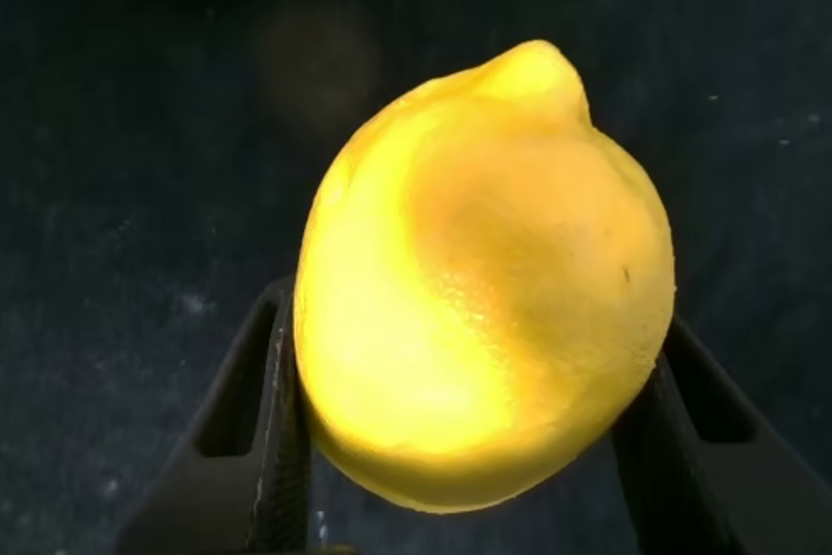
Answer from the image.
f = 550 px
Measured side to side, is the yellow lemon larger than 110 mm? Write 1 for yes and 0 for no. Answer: 0
